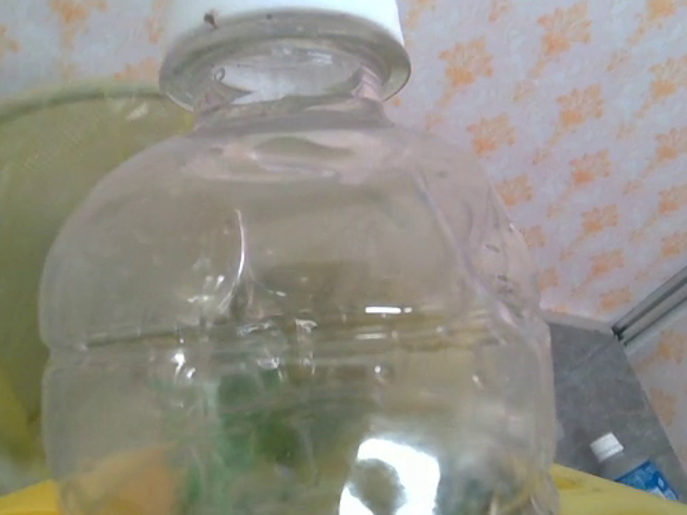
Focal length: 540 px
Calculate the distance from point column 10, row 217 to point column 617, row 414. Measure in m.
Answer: 0.733
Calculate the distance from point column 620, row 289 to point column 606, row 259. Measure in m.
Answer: 0.085
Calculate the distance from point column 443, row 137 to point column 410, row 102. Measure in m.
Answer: 0.061
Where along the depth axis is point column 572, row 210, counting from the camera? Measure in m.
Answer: 0.694
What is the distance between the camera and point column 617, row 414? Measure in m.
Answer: 0.714
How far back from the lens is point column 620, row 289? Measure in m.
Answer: 0.824
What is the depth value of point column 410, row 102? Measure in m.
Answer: 0.562
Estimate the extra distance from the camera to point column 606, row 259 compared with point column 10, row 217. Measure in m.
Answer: 0.495
